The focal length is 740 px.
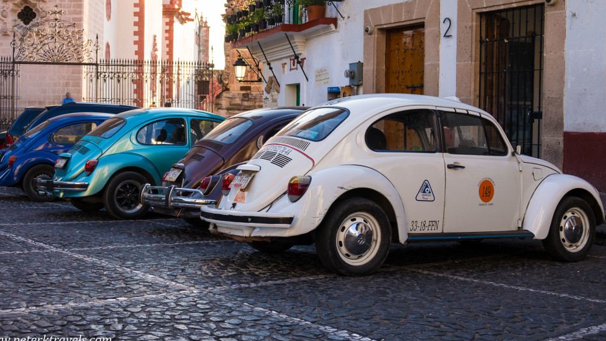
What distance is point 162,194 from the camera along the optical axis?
29.4 feet

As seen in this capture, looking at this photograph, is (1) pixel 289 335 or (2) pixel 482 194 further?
(2) pixel 482 194

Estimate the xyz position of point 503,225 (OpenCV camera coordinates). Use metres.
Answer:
(1.95, 0.53, 7.25)

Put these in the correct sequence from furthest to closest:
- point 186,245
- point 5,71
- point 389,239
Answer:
point 5,71 → point 186,245 → point 389,239

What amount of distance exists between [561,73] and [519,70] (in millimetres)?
1177

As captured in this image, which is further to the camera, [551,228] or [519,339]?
[551,228]

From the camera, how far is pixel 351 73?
54.2ft

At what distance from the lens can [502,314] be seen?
5116 millimetres

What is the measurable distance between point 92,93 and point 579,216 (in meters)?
31.6

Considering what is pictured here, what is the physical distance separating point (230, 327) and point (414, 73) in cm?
1163

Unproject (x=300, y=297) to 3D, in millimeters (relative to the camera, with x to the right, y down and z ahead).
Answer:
(-22, 940, 5509)

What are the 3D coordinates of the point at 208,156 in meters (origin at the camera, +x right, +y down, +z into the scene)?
(-1.13, -0.17, 8.93)

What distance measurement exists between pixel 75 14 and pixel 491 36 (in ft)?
84.0

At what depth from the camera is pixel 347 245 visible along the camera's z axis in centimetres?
627

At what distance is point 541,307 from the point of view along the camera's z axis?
5374 mm

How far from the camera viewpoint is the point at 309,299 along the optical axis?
214 inches

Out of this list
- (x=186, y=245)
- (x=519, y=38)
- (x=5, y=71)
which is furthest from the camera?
(x=5, y=71)

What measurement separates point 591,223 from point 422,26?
844cm

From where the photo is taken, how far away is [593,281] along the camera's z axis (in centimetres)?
641

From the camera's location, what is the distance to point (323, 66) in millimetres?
18144

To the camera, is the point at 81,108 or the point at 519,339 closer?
the point at 519,339

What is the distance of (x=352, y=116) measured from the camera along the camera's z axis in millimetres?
6791

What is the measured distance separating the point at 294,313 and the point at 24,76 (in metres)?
32.1
